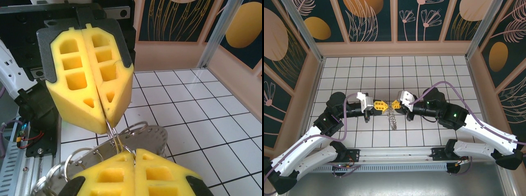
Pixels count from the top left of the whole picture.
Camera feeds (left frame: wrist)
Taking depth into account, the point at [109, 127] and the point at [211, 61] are 91.7 cm apart.
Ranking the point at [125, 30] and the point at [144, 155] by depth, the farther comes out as the point at [125, 30].
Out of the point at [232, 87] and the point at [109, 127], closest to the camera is the point at [109, 127].
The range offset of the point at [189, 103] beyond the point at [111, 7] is 49.4 cm.
